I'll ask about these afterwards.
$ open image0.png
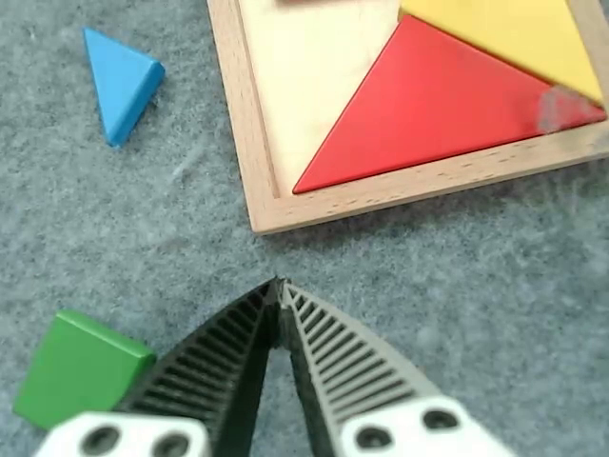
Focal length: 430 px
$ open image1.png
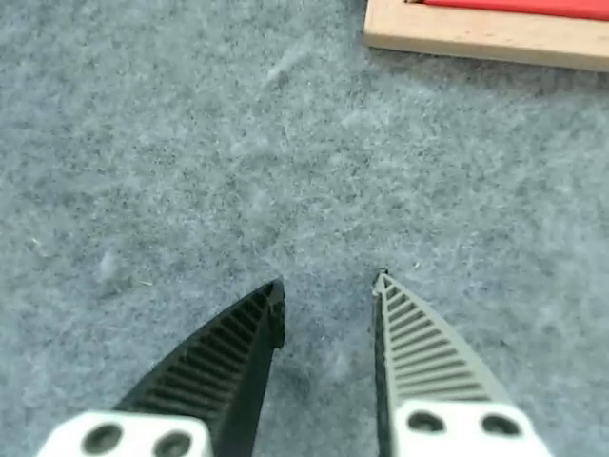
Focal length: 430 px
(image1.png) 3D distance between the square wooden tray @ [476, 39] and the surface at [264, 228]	7.7 cm
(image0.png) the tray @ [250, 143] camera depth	14.0 cm
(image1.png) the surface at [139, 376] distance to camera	13.3 cm
